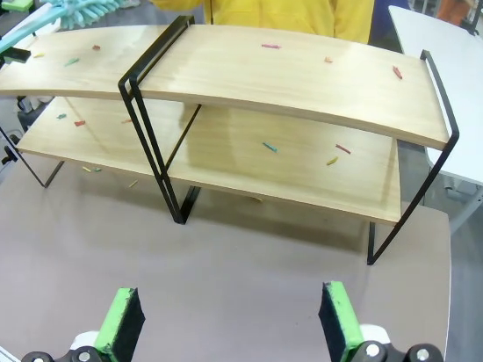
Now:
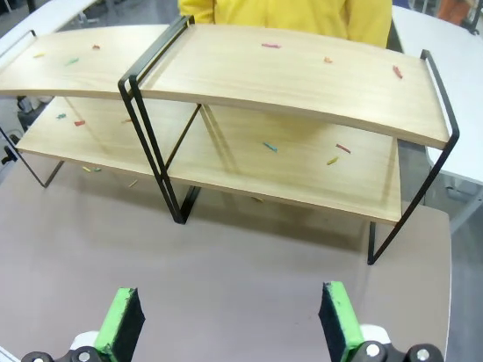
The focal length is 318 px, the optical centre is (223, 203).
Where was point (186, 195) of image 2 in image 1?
[186, 195]
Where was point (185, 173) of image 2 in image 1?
[185, 173]
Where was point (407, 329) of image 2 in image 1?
[406, 329]
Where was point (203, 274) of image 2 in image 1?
[203, 274]
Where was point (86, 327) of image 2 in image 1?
[86, 327]
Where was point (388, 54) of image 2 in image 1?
[388, 54]
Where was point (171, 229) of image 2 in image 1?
[171, 229]
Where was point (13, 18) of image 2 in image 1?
[13, 19]
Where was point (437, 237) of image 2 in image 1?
[437, 237]
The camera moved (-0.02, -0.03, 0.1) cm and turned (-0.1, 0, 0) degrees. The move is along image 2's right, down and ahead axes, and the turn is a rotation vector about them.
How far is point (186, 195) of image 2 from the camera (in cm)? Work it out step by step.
Same point in image 1: (186, 195)
Lens distortion: small
Corrected for the turn = (186, 195) rotated by (0.1, 0, 0) degrees = (186, 194)
Parallax in y = 194 - 195 = -1 px, too small to triangulate
Depth ≈ 69.6 cm
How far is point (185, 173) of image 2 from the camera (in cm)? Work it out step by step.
Same point in image 1: (185, 173)
Lens distortion: small
Corrected for the turn = (185, 173) rotated by (0.1, 0, 0) degrees = (185, 172)
Parallax in y = 172 - 173 = -1 px, too small to triangulate
Depth ≈ 53.1 cm
